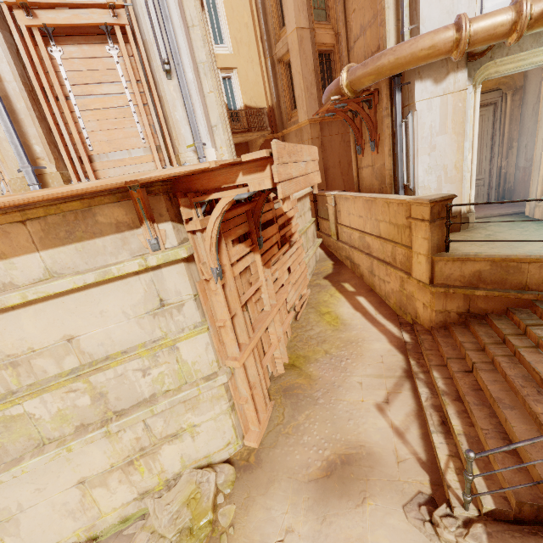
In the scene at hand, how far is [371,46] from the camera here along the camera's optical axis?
6.99 meters

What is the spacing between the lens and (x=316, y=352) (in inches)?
270

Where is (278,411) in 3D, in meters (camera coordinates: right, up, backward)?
(0.15, -2.84, -5.52)

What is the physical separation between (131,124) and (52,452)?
5.40 meters

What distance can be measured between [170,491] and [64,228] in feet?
14.4

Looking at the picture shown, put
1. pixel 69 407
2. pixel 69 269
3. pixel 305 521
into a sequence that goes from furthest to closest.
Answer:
pixel 305 521 > pixel 69 407 > pixel 69 269

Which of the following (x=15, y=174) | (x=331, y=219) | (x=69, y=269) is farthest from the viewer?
(x=331, y=219)

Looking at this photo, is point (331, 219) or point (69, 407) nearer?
point (69, 407)

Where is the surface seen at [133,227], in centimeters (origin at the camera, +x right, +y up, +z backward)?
(-184, 58, -363)

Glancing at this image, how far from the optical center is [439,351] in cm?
574

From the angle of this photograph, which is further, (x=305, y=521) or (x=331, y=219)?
(x=331, y=219)

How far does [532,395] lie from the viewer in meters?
3.83

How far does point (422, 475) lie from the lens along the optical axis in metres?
3.98

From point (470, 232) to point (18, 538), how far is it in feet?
33.3

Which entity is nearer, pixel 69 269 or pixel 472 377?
pixel 69 269

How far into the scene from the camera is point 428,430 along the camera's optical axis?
4551mm

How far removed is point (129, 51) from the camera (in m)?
4.85

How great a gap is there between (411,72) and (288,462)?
8.36 metres

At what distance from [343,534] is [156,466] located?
3010mm

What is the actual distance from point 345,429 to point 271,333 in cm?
232

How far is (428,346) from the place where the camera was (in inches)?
234

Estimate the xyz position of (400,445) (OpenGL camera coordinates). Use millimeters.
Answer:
(2108, -2846, -4453)

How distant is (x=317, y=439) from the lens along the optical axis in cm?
491
